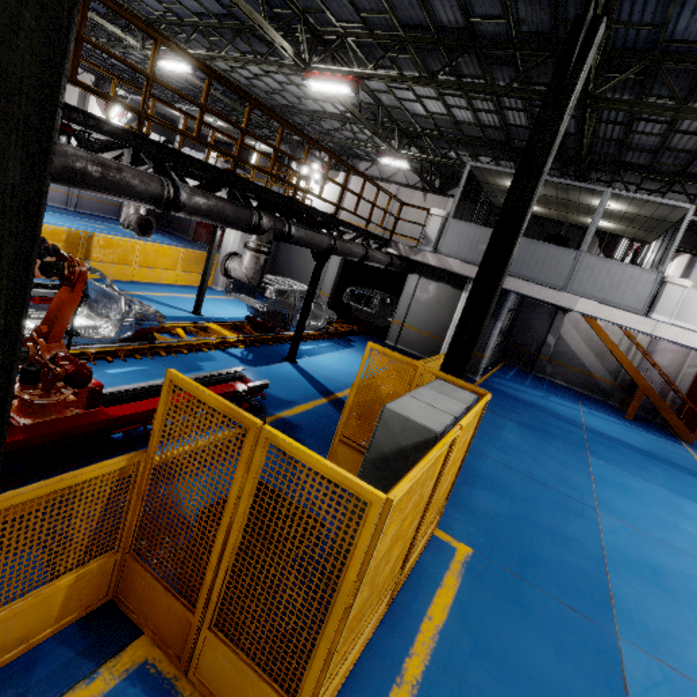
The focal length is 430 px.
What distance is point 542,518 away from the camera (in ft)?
27.0

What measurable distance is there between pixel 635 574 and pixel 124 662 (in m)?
7.63

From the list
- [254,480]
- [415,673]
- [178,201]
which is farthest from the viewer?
[178,201]

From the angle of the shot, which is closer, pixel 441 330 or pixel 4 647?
pixel 4 647

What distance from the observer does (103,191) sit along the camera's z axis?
17.5 feet

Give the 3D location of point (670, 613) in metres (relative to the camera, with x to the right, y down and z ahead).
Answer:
(4.67, 3.84, 6.67)

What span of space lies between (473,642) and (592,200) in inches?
515

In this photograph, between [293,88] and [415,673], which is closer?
[415,673]

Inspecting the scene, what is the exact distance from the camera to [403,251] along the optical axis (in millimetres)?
14712

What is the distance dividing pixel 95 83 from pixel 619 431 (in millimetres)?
36176

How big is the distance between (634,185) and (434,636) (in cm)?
1894

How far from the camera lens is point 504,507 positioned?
8.13m

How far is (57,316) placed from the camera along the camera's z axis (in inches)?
210

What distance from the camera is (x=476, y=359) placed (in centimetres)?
1785

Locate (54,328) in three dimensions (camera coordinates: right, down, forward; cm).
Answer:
(-375, -26, 534)

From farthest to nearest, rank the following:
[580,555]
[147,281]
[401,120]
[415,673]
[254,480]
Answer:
[401,120] > [147,281] > [580,555] > [415,673] > [254,480]

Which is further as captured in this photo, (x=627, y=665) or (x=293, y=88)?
(x=293, y=88)

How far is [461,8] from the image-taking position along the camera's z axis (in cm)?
930

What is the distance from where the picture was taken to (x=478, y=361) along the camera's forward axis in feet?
58.4

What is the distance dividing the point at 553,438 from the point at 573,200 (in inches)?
300

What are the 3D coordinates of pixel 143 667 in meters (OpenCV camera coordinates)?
(-1.63, 2.52, 3.47)

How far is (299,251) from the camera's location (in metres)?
21.2

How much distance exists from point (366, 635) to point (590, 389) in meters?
22.8
